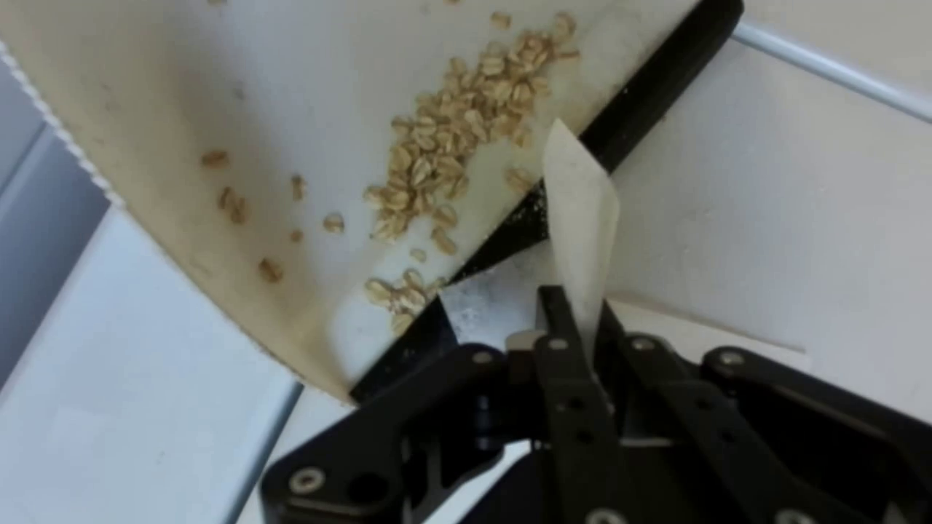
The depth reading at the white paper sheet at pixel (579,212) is 16 cm.
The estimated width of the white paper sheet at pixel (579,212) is 2 cm.
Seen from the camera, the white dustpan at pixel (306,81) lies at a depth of 19 cm.
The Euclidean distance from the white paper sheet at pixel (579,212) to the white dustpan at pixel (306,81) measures 11 cm.
